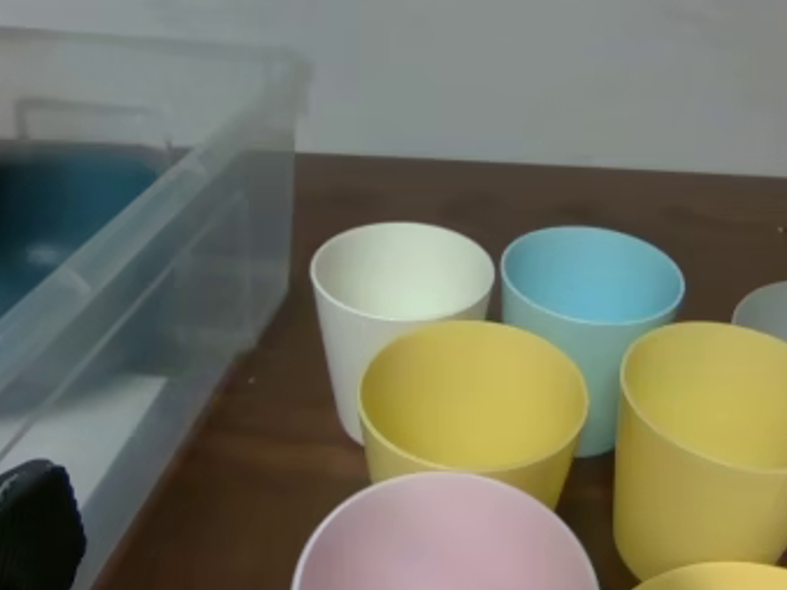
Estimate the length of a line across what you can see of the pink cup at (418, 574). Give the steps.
True span ≈ 7.4 cm
Edge pixels: (295, 574), (593, 574)
Span in pixels = 593 - 295 = 298 px
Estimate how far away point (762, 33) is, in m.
0.55
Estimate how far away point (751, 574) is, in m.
0.23
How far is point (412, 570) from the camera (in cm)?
22.6
